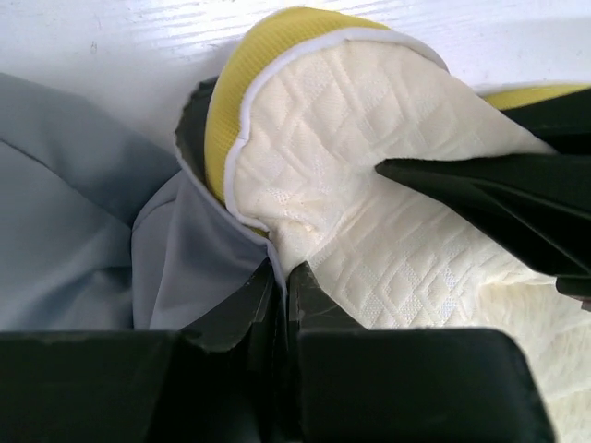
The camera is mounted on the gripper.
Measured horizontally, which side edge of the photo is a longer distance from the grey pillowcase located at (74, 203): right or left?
Right
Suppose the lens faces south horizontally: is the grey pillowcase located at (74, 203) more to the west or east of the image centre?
East
